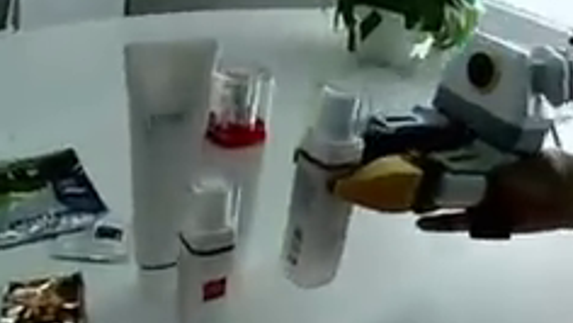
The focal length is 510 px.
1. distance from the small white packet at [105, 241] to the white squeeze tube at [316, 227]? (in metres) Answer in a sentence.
It comes to 0.208 m.
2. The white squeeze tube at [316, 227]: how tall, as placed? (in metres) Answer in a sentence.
It's 0.178 m tall.
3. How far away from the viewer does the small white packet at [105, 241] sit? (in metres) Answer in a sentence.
It's roughly 0.415 m from the lens.
